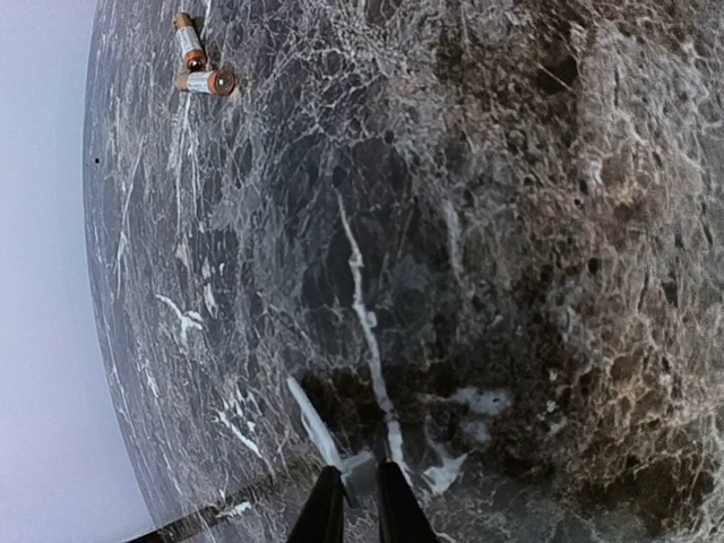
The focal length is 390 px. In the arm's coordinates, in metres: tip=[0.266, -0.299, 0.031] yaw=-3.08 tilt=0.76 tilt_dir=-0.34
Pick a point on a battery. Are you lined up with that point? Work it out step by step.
Battery: pixel (195, 57)
Where the gripper would land if lowered vertically: (407, 445)
Error right in the picture ≈ -0.107 m
Error up in the picture ≈ 0.146 m
Picture right, in the arm's axes = (cos(yaw), sin(yaw)) = (cos(-3.08), sin(-3.08)) = (-0.998, -0.062)
Picture up, in the arm's axes = (-sin(yaw), cos(yaw)) = (0.062, -0.998)
Move = error right × picture right + error up × picture up = -0.107 × (-0.998, -0.062) + 0.146 × (0.062, -0.998) = (0.116, -0.139) m
New position = tip + move = (0.266, -0.299) + (0.116, -0.139) = (0.382, -0.438) m
Distance to move = √(0.116² + (-0.139)²) = 0.181 m
Lined up (within 0.02 m)? 0.181 ≥ 0.02, so no
